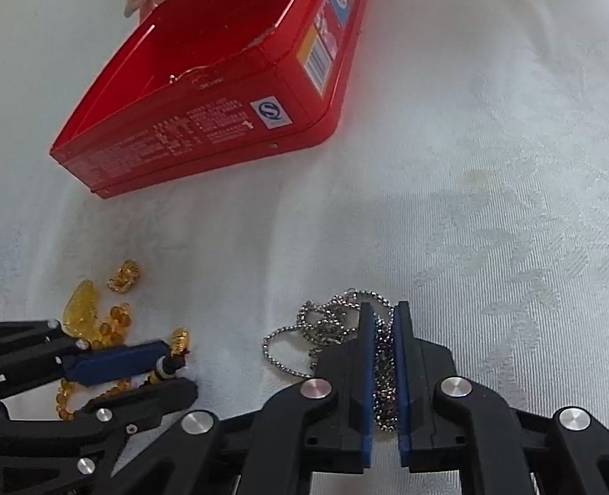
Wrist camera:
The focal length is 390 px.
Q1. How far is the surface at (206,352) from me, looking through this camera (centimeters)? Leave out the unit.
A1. 17.4

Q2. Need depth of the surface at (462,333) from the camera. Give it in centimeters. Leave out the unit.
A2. 12.0

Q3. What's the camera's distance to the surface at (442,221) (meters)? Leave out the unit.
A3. 0.143

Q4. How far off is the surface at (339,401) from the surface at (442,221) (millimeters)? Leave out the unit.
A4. 89

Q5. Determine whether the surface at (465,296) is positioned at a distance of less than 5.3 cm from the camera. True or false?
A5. False.

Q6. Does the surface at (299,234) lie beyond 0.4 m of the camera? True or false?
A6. False.

